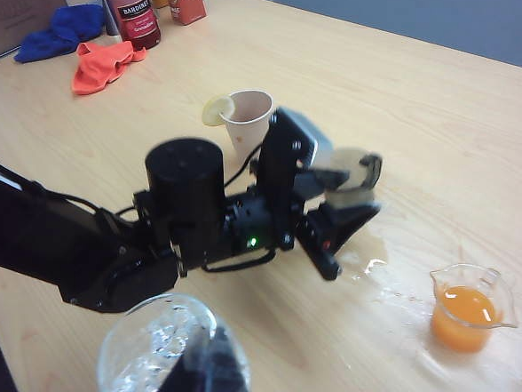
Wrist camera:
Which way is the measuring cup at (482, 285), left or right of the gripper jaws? right
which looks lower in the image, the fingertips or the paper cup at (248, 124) the fingertips
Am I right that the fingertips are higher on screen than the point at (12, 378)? yes
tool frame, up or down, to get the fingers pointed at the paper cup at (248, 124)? down
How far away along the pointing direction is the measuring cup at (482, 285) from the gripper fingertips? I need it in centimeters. 20.0 cm
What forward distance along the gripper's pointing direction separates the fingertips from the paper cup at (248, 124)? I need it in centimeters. 40.7 cm
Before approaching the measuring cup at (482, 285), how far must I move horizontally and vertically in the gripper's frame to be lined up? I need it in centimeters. right: 21.2 cm; down: 18.9 cm
